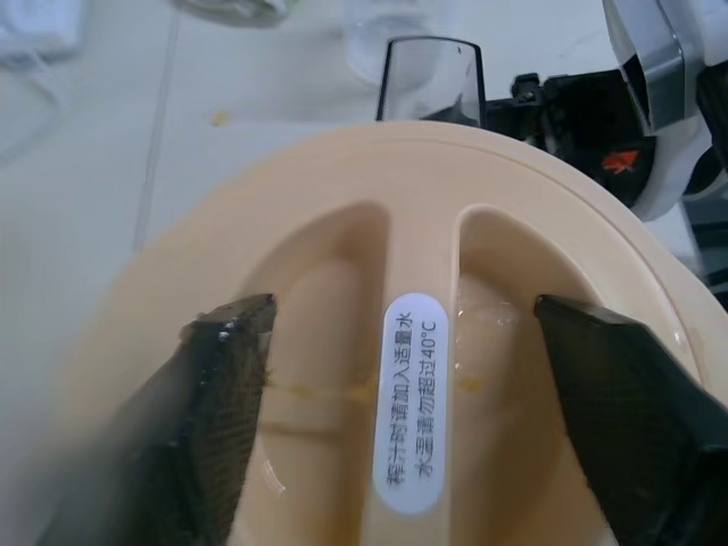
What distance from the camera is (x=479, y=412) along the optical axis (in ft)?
0.335

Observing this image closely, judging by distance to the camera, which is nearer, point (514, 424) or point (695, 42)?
point (514, 424)

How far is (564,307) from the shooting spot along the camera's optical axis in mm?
98

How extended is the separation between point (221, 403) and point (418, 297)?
0.142ft

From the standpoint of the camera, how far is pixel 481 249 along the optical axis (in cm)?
11.3

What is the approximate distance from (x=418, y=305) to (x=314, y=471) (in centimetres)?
4.3

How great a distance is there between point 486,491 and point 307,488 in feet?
0.123

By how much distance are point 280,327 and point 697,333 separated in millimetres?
97

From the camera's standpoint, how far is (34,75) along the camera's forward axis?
0.371m

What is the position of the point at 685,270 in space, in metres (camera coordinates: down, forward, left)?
(-0.001, 0.106, -0.077)

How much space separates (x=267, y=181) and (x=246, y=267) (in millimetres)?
23

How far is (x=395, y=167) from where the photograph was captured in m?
0.110

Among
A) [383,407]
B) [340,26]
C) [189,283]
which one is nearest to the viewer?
[383,407]

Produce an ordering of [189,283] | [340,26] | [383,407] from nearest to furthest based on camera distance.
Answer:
[383,407] < [189,283] < [340,26]

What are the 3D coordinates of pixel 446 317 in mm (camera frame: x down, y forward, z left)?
(9, 89, -17)

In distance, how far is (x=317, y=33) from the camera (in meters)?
0.378

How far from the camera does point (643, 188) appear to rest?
177 mm

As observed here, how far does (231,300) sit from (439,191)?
0.054 meters

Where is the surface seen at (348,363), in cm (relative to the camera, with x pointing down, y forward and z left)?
(2.2, 10.9, 0.3)

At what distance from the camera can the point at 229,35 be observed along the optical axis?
38.2 cm

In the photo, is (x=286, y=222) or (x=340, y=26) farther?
(x=340, y=26)

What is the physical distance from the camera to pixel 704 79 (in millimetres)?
131

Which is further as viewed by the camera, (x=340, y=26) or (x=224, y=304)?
(x=340, y=26)
